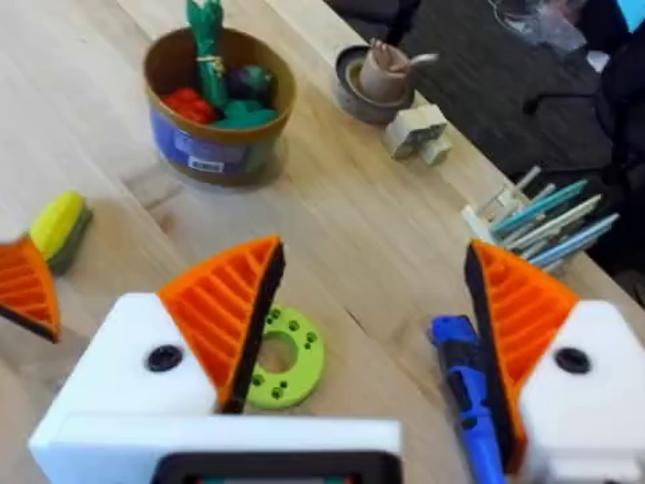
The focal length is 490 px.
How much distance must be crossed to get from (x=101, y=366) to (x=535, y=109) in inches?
98.86

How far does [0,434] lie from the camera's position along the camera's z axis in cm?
37.5

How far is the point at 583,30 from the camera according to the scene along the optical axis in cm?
274.5

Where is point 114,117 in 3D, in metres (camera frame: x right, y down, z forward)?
(-0.219, -0.132, 0.539)

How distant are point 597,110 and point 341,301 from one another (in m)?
1.686

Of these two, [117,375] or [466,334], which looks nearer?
[117,375]

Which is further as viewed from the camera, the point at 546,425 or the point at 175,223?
the point at 175,223

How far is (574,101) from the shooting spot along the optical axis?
250.8 cm

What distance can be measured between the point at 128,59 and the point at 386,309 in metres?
0.412

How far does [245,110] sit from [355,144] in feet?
0.537

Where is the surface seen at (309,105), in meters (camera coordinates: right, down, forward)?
(-0.016, -0.174, 0.627)

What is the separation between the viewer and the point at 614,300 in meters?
0.597

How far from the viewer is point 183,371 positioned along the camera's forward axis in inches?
6.45

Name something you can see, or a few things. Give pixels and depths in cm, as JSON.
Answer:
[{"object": "blue screwdriver", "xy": [461, 383], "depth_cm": 44.9}]

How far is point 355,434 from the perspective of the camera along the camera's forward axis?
13.7cm

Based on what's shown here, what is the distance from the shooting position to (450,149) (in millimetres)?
623

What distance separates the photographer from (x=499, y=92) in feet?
7.771

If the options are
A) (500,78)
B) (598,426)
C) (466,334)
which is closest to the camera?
(598,426)
